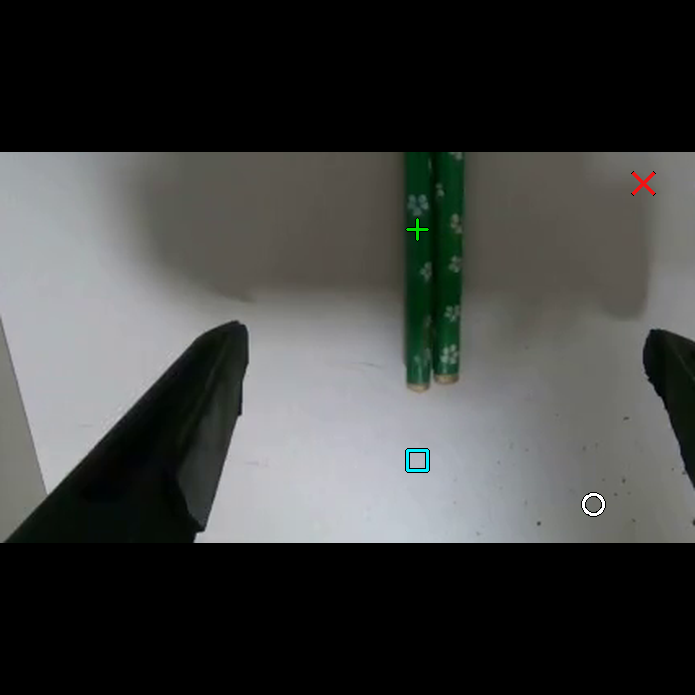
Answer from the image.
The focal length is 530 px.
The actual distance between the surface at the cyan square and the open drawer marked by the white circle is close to 58 mm.
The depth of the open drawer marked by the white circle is 158 mm.
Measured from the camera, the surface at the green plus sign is 126 mm away.
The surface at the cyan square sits 158 mm from the camera.
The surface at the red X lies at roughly 116 mm from the camera.
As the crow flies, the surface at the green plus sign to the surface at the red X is 53 mm.
